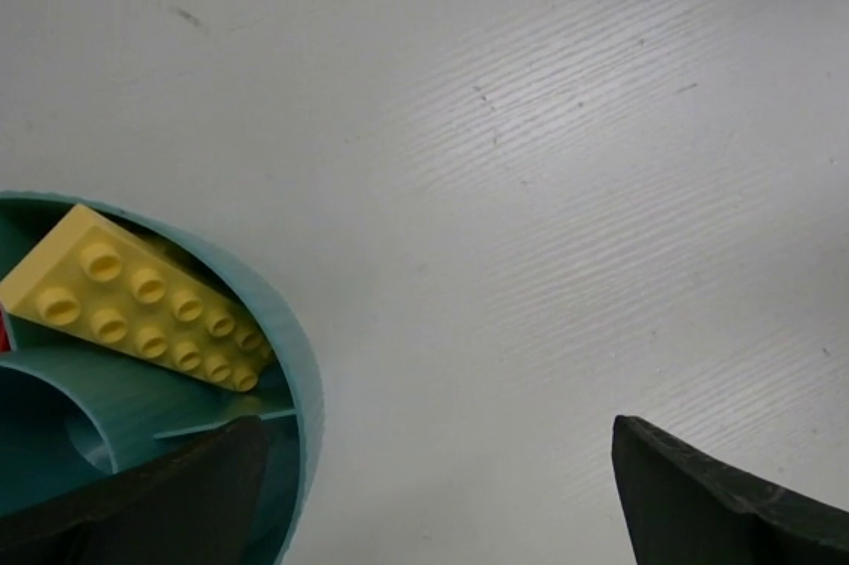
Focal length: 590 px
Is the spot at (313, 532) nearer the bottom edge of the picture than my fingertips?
yes
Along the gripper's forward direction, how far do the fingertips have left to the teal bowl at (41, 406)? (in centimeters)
4.4 centimeters
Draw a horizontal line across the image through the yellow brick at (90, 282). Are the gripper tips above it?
no
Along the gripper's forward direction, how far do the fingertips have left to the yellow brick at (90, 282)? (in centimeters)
3.2 centimeters
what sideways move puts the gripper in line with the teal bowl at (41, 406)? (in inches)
5.9 inches to the left
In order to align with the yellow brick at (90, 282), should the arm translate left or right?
left
